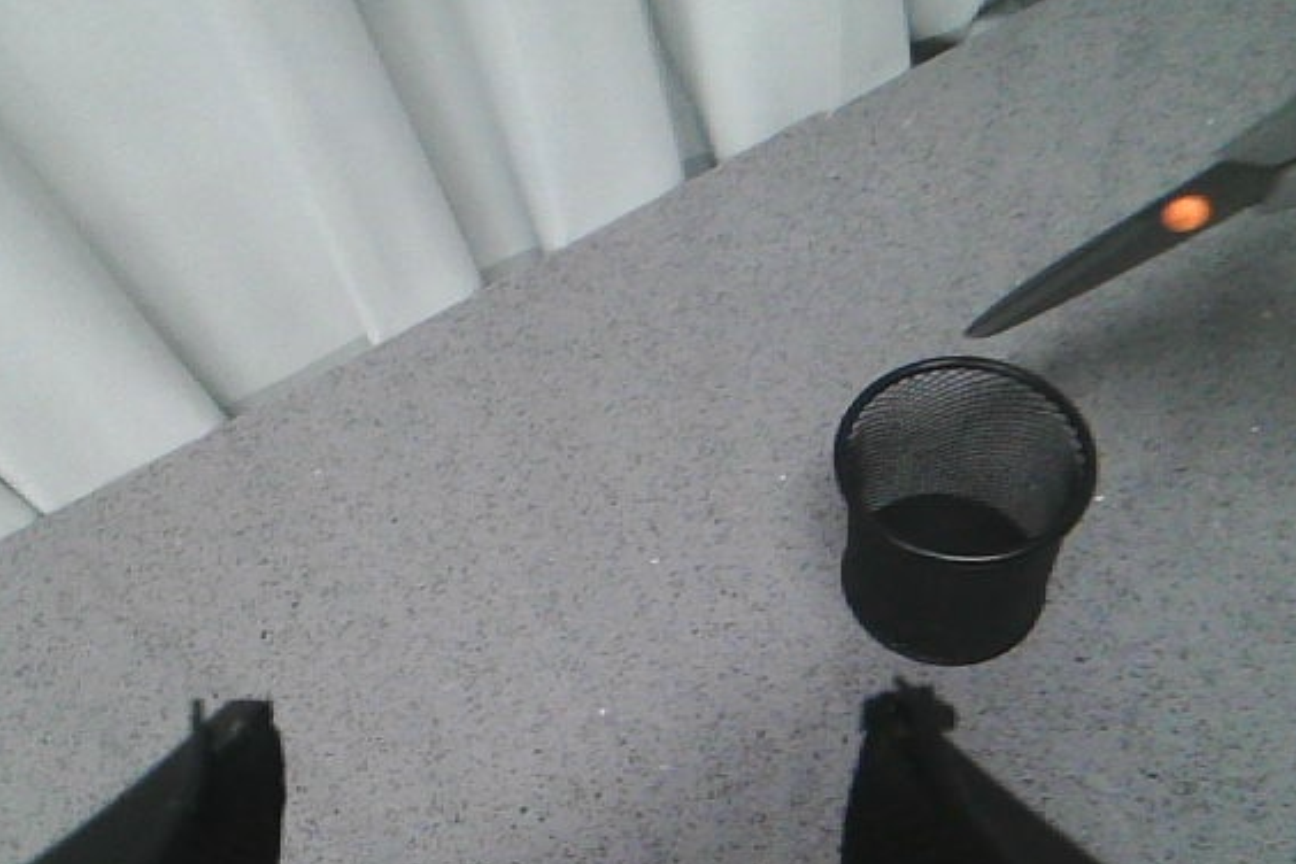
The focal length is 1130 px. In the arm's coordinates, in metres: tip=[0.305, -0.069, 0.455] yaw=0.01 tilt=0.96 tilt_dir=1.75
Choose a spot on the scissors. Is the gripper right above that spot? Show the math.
Scissors: at (1260, 171)
Going straight down, the gripper lands: below the picture
Error right in the picture ≈ 0.165 m
Error up in the picture ≈ 0.205 m
Picture right, in the arm's axes = (cos(yaw), sin(yaw)) = (cos(0.01), sin(0.01)) = (1.000, 0.010)
Picture up, in the arm's axes = (-sin(yaw), cos(yaw)) = (-0.010, 1.000)
Move = error right × picture right + error up × picture up = 0.165 × (1.000, 0.010) + 0.205 × (-0.010, 1.000) = (0.163, 0.207) m
Target = tip + move = (0.305, -0.069) + (0.163, 0.207) = (0.468, 0.138) m
Distance to move = √(0.163² + 0.207²) = 0.263 m
Lined up (within 0.02 m)? 0.263 ≥ 0.02, so no
